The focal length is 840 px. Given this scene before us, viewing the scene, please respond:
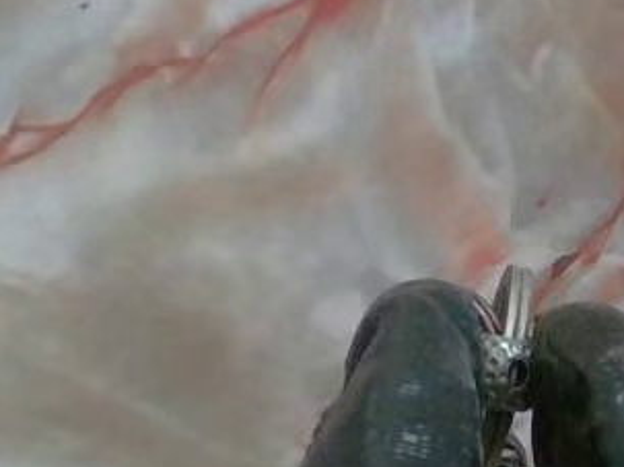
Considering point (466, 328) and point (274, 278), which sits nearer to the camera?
point (466, 328)

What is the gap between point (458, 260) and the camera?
308 mm

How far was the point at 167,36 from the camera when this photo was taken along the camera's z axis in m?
0.228

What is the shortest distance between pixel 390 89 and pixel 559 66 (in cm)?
7.3

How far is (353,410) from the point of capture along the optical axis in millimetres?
67

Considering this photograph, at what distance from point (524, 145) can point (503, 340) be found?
0.217m

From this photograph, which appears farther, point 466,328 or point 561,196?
point 561,196

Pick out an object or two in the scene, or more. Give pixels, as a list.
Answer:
- key ring (509, 321)

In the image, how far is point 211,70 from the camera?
237 millimetres

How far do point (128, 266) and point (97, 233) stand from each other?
14 millimetres

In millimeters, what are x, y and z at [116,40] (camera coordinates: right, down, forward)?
(-49, -49, 222)

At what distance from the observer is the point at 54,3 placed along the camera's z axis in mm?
212

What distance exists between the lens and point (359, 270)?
11.27 inches

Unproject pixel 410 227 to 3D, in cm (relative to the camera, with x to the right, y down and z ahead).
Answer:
(3.5, -0.2, 29.1)

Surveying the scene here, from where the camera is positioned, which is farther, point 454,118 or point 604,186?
point 604,186

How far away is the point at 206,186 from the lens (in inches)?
9.76

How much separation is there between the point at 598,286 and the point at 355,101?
0.523ft

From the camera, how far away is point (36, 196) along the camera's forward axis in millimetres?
228
